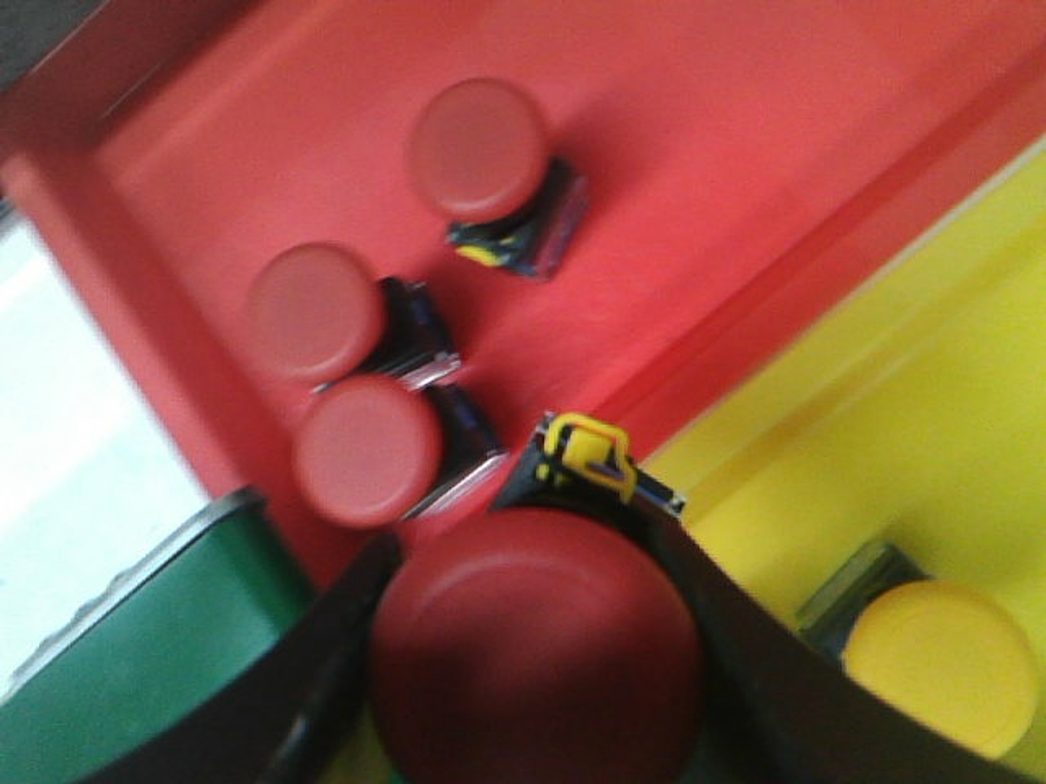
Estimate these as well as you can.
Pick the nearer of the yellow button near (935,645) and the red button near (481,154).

The yellow button, I think.

